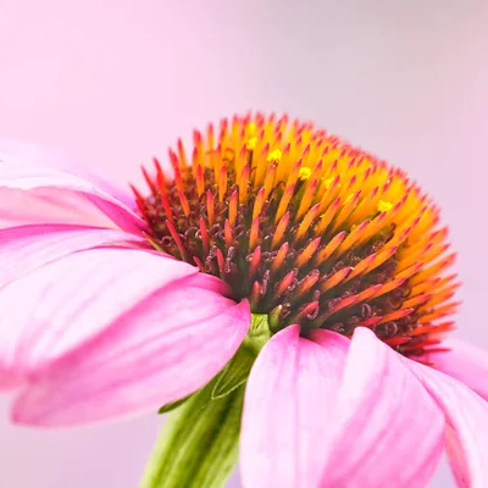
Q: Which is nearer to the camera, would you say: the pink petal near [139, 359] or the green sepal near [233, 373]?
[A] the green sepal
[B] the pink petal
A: [B]
